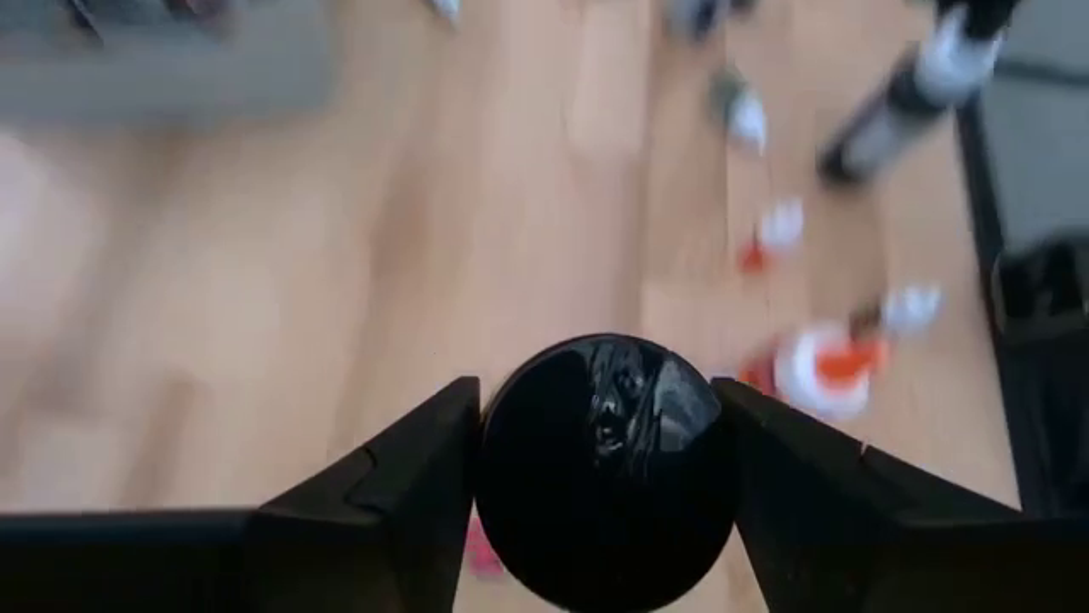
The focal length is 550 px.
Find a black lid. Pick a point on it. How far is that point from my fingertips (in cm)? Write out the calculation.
Where the fingertips would meet: at (600, 407), depth ≈ 11.0 cm
Black lid: at (604, 450), depth ≈ 8.9 cm
Forward = object depth - fingertip depth = 8.9 - 11.0 = -2.1 cm
Right of the fingertips ≈ -0.1 cm
Down from the fingertips ≈ 0.3 cm
Straight-line distance = √(forward² + right² + down²) = √((-2.1)² + (-0.1)² + 0.3²) = 2.1 cm
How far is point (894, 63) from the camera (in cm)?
36.0
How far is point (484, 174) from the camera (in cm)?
30.3
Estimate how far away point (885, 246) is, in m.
0.314
